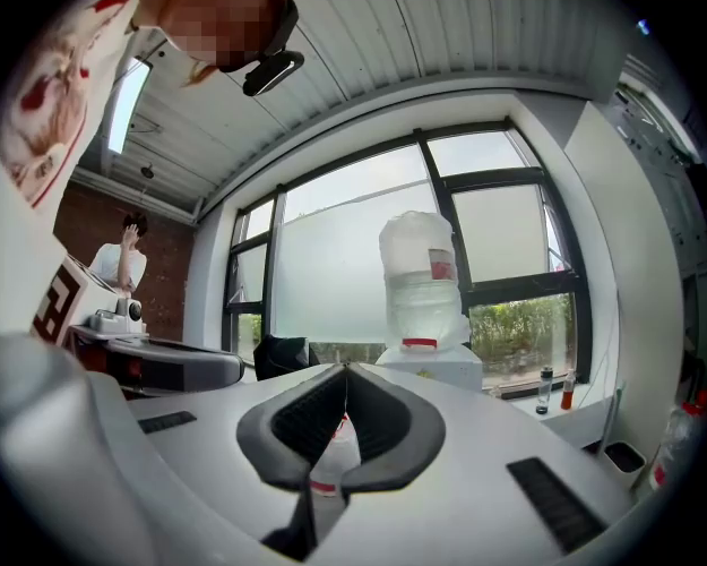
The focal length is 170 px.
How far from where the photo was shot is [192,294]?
1.988 metres

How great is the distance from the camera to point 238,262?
213.6 cm

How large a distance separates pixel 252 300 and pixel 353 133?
6.978ft

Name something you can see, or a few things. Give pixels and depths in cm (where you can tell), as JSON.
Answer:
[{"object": "clear upturned bottle", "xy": [424, 281]}, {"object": "dispenser", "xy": [441, 363], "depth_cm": 40.5}]

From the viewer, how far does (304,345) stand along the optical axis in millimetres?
852

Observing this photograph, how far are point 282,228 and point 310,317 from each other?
1100 millimetres

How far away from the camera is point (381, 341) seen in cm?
123.4

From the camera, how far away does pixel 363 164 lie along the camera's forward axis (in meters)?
1.523

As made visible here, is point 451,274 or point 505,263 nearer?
point 451,274

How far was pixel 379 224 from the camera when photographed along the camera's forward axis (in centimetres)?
136.6

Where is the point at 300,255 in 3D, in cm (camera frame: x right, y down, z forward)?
(-53.7, -28.0, 166.6)

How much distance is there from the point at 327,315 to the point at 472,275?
1.149 metres

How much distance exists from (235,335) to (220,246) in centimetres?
124.4

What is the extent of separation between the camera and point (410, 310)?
51.6 centimetres

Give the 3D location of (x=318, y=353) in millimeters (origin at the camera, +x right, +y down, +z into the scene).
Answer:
(-309, 630, 1441)

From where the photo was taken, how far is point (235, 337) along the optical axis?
1.959 meters

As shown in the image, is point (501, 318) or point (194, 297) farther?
point (194, 297)

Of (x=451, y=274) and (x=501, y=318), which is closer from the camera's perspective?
(x=451, y=274)
